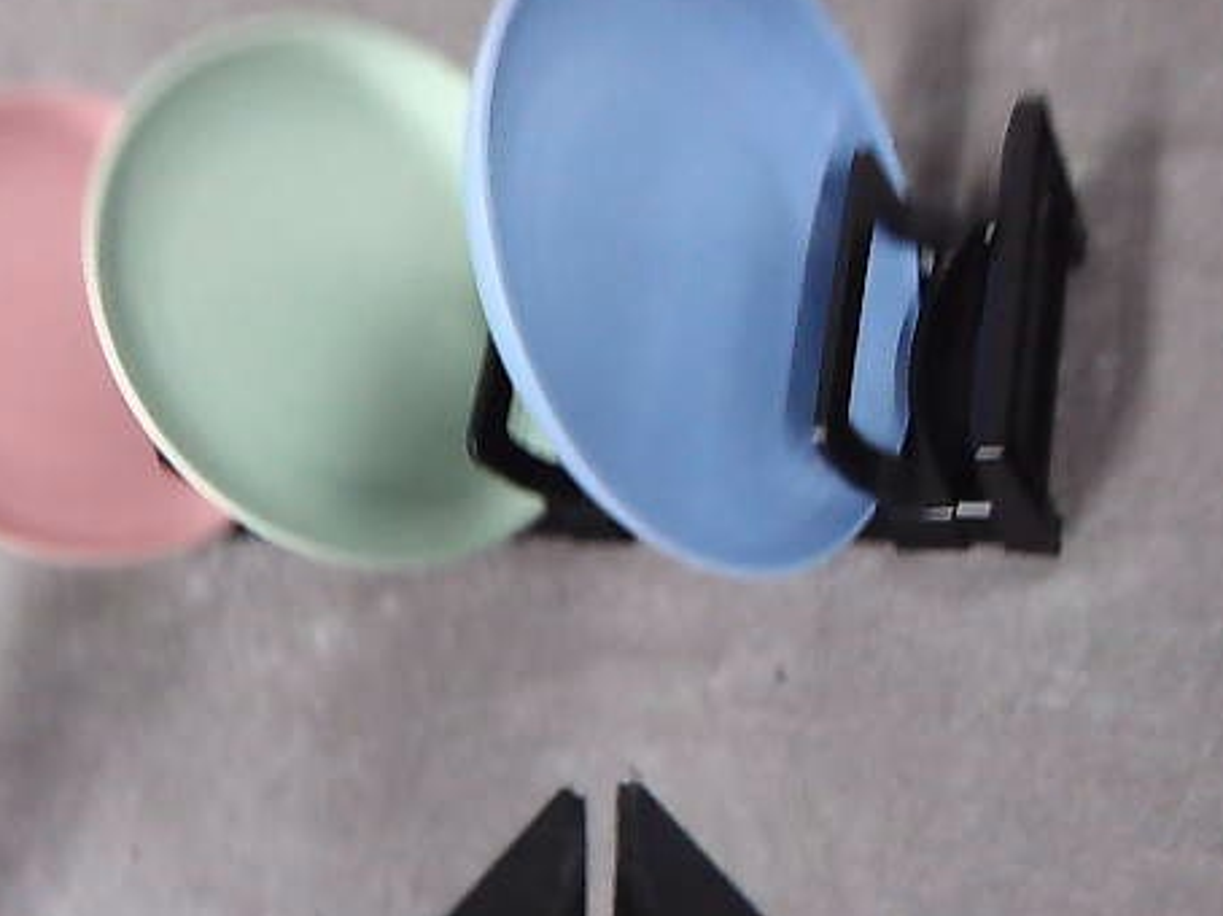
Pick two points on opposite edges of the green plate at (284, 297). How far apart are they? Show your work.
True span ≈ 18.2 cm
Edges: (248, 24), (344, 562)
Span in the image = √((344 - 248)² + (562 - 24)²) = 546 px
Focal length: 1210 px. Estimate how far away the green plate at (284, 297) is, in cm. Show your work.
Distance from the camera = focal length × true span / span in the image = 1210 × 18.2 / 546 = 40.3 cm
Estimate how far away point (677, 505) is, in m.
0.346
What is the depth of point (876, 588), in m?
0.407
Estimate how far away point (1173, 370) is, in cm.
38.4
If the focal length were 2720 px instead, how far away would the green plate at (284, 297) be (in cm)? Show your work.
Distance from the camera = focal length × true span / span in the image = 2720 × 18.2 / 546 = 90.7 cm
